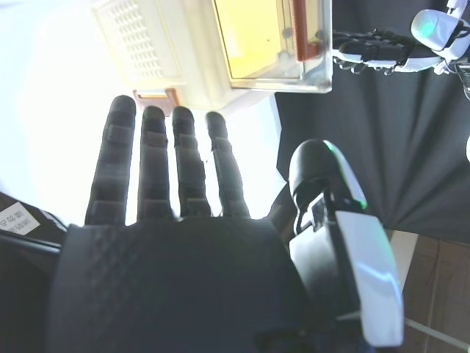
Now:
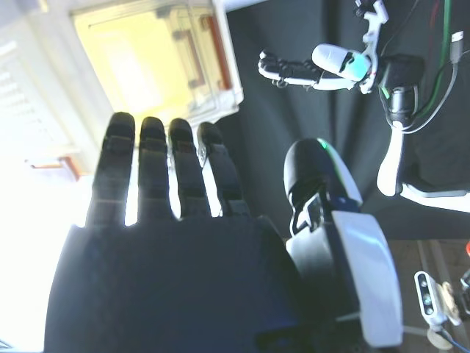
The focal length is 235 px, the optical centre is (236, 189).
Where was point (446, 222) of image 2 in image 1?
out of view
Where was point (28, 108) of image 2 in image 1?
[147, 39]
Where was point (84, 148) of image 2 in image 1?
[189, 82]
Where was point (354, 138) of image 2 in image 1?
[441, 122]
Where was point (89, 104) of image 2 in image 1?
[204, 38]
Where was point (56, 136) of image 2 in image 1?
[167, 68]
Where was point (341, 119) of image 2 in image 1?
[431, 98]
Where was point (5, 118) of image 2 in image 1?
[124, 49]
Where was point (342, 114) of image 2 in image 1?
[433, 92]
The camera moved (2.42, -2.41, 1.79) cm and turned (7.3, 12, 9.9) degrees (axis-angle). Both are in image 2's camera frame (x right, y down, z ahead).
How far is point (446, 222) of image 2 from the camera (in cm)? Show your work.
Same point in image 1: out of view, so can't triangulate
Estimated depth ≈ 79.1 cm
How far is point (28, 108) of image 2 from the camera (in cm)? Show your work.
Same point in image 1: (147, 39)
Lens distortion: too large to triangulate
Estimated depth ≈ 17.3 cm
